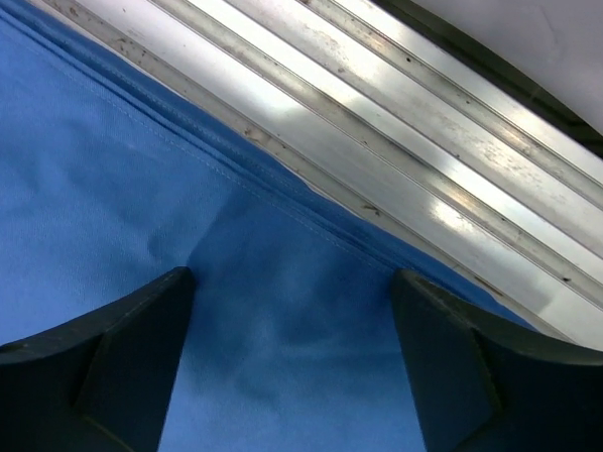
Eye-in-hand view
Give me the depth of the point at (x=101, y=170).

around 14.3cm

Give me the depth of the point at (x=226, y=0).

around 17.9cm

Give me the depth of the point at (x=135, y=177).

around 14.3cm

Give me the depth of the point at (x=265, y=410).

around 15.3cm

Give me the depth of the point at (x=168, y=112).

around 14.2cm

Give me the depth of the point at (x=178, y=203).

around 14.4cm

